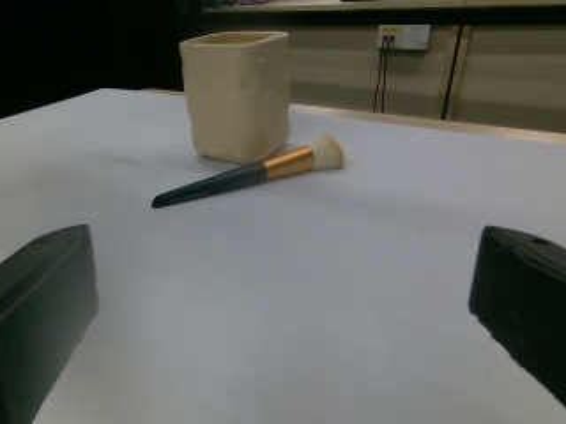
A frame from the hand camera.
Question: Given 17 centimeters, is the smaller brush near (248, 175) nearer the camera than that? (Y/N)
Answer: N

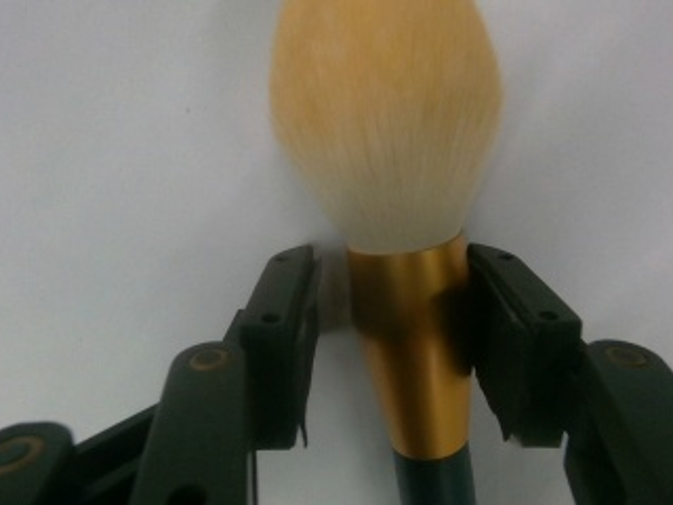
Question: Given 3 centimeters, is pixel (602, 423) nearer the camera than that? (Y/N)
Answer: N

